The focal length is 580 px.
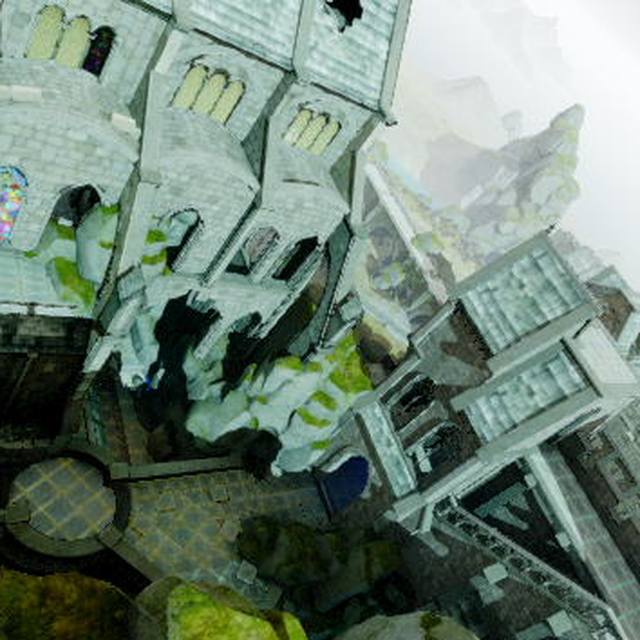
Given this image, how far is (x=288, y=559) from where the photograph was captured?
108 ft

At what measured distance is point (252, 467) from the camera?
122ft

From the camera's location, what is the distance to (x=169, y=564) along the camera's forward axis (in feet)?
102

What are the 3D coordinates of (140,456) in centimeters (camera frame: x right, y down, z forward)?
(-1239, 956, 4247)

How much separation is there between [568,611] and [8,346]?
27703 mm

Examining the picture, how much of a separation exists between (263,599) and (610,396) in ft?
70.0

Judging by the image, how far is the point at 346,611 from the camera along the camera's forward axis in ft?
109

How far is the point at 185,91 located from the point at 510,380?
40.3m

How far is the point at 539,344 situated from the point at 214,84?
28.5 meters

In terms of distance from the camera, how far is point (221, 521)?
3417 cm

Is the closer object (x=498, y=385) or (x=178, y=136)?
(x=178, y=136)

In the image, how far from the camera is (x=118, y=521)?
102 ft

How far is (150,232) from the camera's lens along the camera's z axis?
27738 mm

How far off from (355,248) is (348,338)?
8.27 meters

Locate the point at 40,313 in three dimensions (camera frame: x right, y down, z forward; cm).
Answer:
(-1169, -31, 2587)

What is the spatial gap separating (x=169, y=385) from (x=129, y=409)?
3.39m

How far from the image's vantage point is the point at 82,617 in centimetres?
1318

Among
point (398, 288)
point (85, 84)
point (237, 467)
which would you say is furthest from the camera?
point (398, 288)

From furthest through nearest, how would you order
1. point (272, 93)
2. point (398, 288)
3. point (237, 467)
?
point (398, 288) > point (237, 467) > point (272, 93)

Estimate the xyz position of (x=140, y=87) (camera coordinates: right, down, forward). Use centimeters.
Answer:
(-756, -998, 2537)

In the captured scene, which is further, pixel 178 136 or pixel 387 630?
pixel 178 136

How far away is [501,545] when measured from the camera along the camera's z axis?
97.7 ft

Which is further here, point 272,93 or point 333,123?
point 333,123
